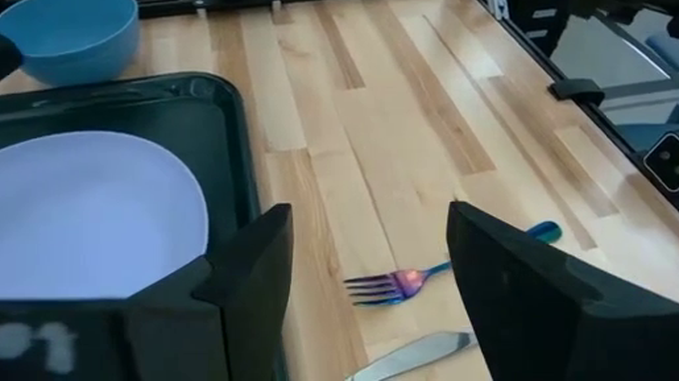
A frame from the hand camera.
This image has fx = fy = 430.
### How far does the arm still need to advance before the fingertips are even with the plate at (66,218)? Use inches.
about 8.7 in

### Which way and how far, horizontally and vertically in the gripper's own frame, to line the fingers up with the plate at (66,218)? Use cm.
23.9 cm left / 12.4 cm down

